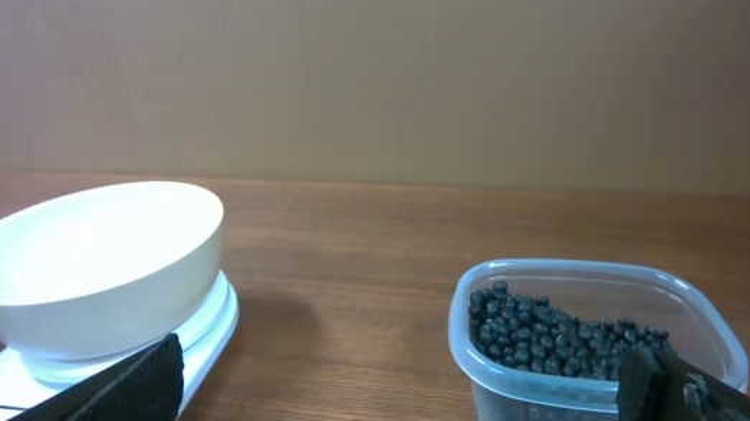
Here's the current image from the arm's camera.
the bowl at <96, 262> lateral displacement from the fingertips: Left: 25.7 centimeters.
the scale at <210, 329> left-right relation to gripper: Left.
the scale at <210, 329> distance from lens: 33.9 centimeters.
the bowl at <96, 262> forward offset from fingertips along the approach axis: 24.7 centimeters.
